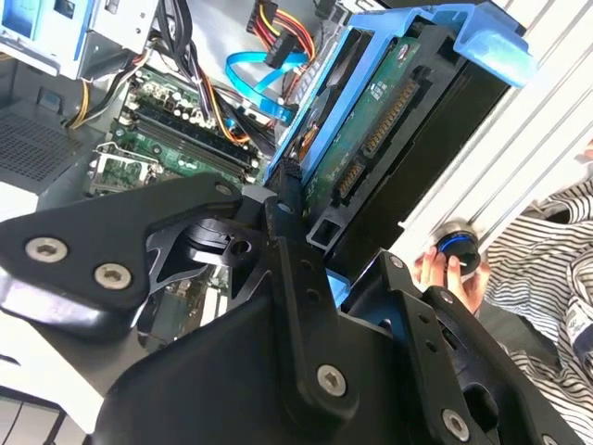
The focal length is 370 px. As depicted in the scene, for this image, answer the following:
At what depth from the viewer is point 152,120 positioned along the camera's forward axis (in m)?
0.40

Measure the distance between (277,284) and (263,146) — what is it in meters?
0.29

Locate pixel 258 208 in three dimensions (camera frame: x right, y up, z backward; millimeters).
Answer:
(-12, 4, -121)

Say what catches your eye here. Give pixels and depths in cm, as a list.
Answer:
- striped sleeve [547, 251]: 76.9 cm

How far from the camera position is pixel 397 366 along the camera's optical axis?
0.08 metres

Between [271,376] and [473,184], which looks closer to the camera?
[271,376]

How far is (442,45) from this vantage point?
10.1 centimetres

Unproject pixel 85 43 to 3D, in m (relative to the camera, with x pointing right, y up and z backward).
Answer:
(-0.138, 0.117, -0.240)

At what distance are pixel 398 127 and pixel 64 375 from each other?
103mm

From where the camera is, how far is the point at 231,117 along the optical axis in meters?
0.37

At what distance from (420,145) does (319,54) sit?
0.23m

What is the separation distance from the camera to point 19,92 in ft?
1.28

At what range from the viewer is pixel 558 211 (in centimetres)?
75.1

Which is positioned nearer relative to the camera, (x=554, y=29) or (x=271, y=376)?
(x=271, y=376)

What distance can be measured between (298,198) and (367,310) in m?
0.05

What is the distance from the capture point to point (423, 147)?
0.11m

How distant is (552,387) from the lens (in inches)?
27.15

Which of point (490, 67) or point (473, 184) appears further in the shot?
point (473, 184)
